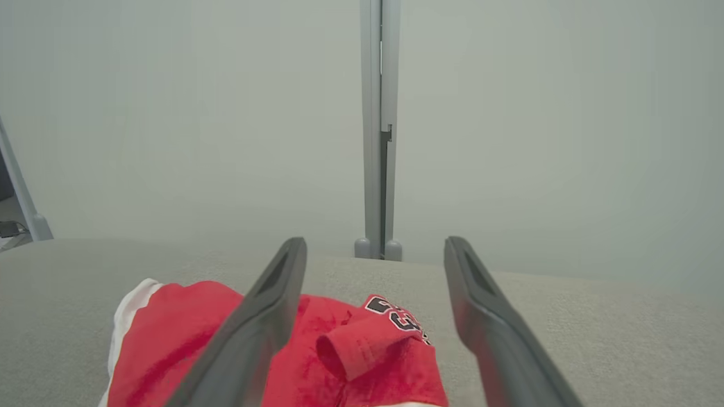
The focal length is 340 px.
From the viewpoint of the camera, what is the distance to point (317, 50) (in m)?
0.68

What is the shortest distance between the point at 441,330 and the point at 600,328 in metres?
0.16

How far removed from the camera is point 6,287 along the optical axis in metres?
0.41

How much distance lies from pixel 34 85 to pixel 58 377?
2.957 ft

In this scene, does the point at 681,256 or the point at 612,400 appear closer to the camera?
the point at 612,400

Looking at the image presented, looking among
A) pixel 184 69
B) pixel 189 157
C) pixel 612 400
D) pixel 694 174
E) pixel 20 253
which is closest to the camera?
pixel 612 400

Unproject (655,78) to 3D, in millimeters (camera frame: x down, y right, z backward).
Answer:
(-217, 506, -572)

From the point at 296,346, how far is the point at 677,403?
0.967 ft

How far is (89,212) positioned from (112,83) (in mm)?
382

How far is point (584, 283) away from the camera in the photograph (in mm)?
416

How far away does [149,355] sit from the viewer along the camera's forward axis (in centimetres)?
23.6

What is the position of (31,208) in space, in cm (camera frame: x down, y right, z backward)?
(1.5, -95.4, -97.6)

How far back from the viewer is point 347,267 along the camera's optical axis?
17.76 inches

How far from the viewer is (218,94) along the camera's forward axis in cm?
75.3

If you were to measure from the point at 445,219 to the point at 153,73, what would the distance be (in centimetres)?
72.0

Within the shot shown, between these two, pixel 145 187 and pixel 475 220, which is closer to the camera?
pixel 475 220

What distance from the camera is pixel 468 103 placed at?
2.149 feet

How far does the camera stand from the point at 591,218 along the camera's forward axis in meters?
0.68

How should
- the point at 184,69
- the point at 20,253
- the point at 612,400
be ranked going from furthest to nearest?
the point at 184,69, the point at 20,253, the point at 612,400

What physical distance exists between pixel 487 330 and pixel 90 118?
105.7 centimetres

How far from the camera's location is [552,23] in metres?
0.58

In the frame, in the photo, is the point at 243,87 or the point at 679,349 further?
the point at 243,87

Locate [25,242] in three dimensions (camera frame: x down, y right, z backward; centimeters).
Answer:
(15.2, -133.0, -132.9)
